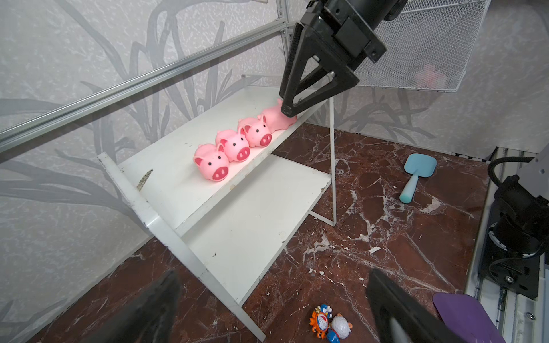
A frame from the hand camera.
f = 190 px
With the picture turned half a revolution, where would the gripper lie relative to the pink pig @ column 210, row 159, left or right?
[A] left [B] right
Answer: A
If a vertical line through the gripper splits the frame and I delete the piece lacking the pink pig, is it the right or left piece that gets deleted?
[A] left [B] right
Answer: B
